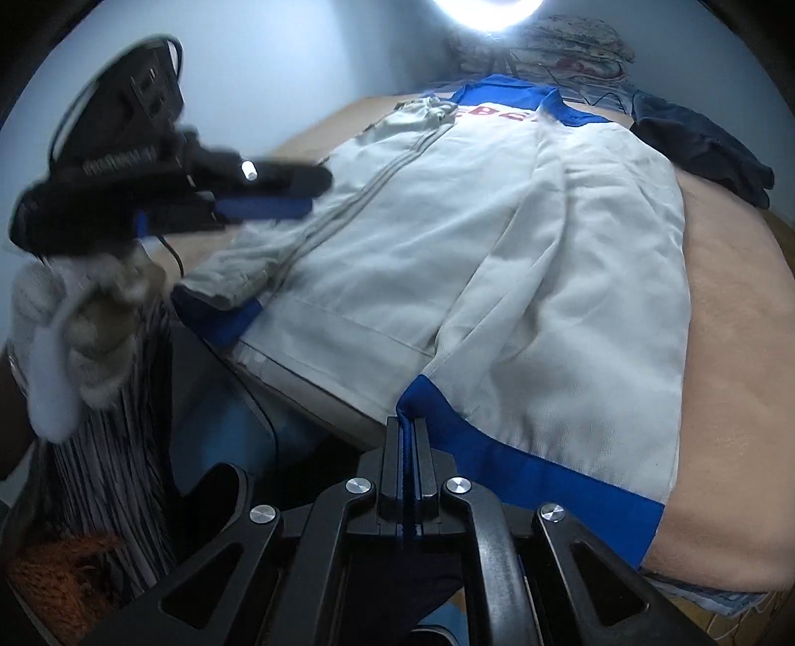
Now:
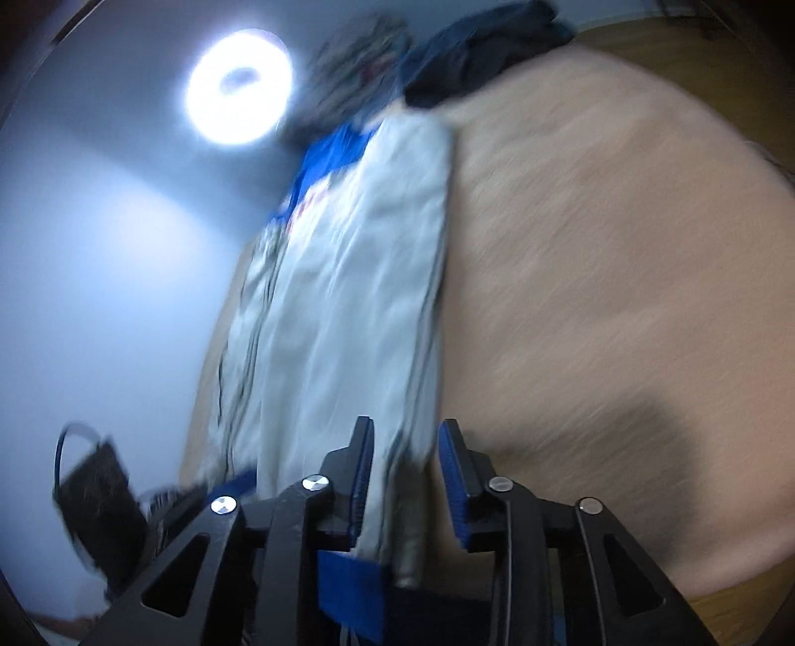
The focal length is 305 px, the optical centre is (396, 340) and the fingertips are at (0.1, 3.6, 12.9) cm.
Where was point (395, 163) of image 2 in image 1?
[639, 168]
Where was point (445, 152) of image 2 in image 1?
[681, 201]
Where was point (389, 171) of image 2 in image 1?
[636, 170]
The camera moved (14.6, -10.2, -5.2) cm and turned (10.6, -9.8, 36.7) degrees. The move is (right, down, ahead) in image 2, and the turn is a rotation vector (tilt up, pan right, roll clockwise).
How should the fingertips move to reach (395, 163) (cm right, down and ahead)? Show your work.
Same point in image 1: (639, 168)
Lens distortion: too large to triangulate
Depth ≈ 27.2 cm
Right of the camera ≈ -0.1 cm
Down from the camera ≈ -17.9 cm
From the fingertips = (right, down, depth) − fingertips = (-0.1, -17.9, 27.2) − (0.1, 3.6, 12.9) = (-0.2, -21.5, 14.3) cm
Is that point where the fingertips would close? no
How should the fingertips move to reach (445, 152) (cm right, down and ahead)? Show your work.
Same point in image 1: (681, 201)
Lens distortion: too large to triangulate
Depth ≈ 23.5 cm
Right of the camera ≈ 4.4 cm
Down from the camera ≈ -17.0 cm
From the fingertips = (right, down, depth) − fingertips = (4.4, -17.0, 23.5) − (0.1, 3.6, 12.9) = (4.3, -20.6, 10.6) cm
Is that point where the fingertips would close? no
